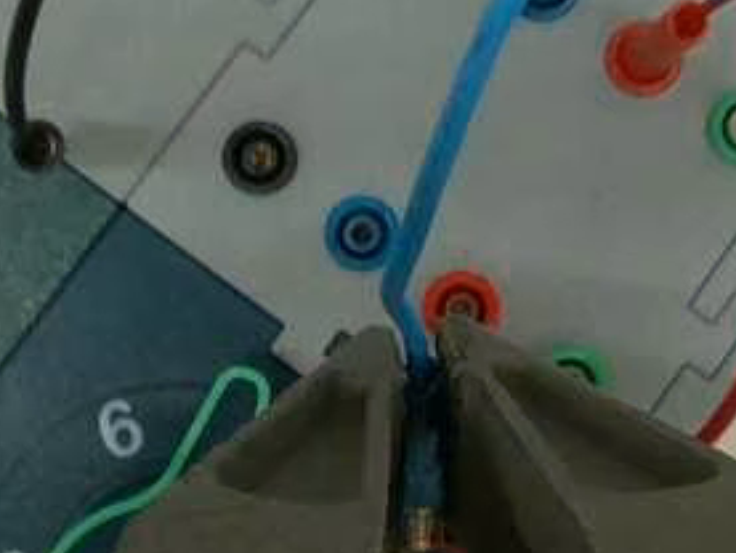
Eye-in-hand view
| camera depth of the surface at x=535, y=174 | 21cm |
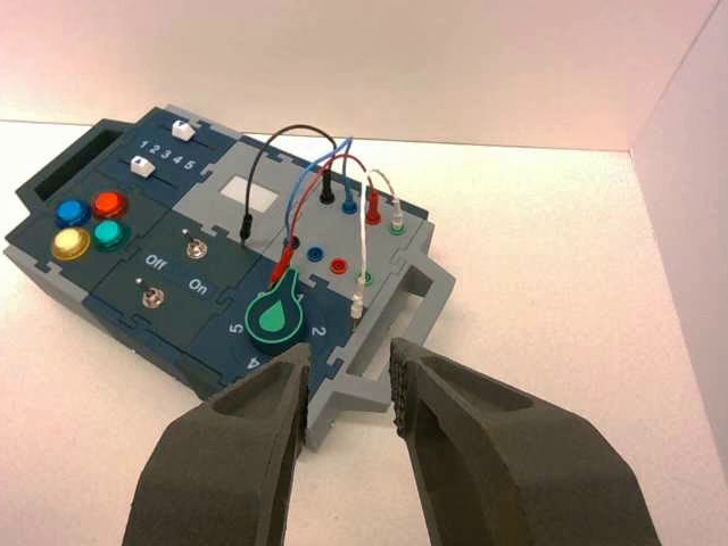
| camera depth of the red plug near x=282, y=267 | 36cm |
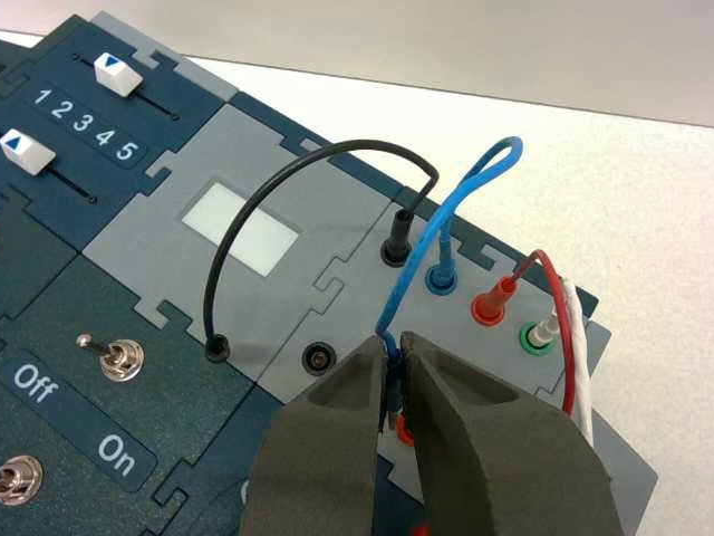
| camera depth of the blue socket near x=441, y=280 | 20cm |
